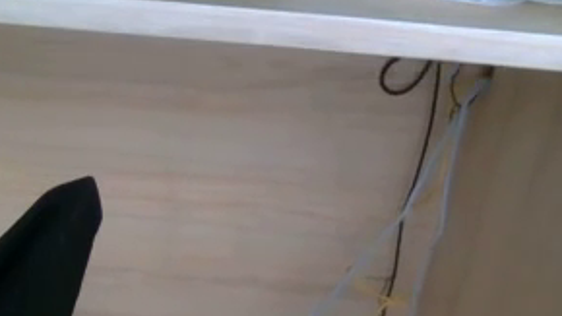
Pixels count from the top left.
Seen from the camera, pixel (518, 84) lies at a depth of 65 cm.
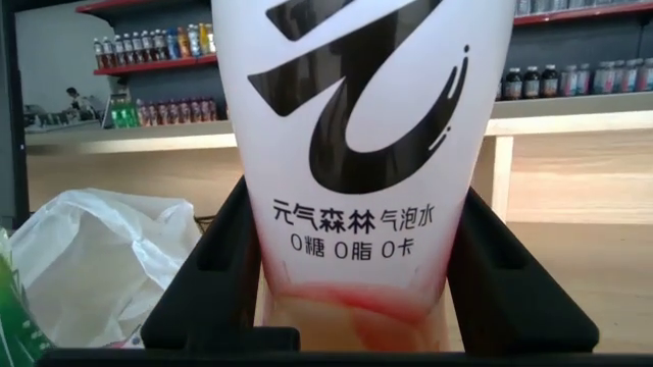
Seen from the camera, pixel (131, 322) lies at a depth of 35 cm.
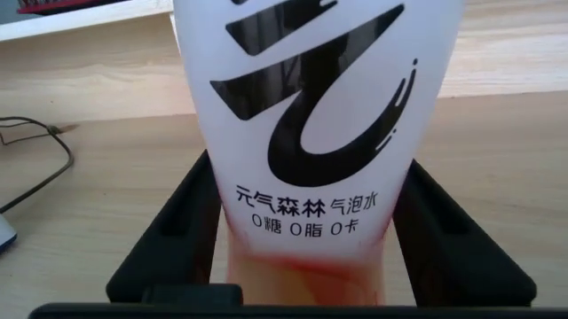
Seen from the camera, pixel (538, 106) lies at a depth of 32 cm.
